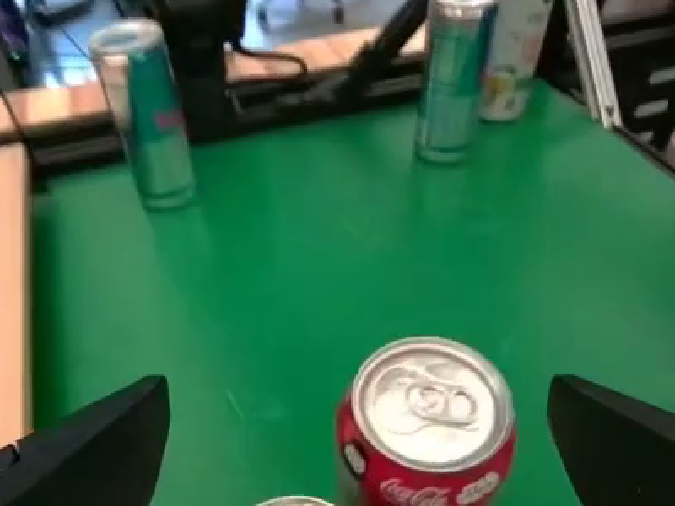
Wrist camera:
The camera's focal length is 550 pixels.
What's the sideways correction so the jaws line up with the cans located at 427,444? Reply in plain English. Something like 1.2 inches to the right.
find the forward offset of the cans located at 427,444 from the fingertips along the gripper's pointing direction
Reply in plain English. 2.7 inches forward.
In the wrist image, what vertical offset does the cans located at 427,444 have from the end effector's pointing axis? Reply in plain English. Go 2.2 inches down.
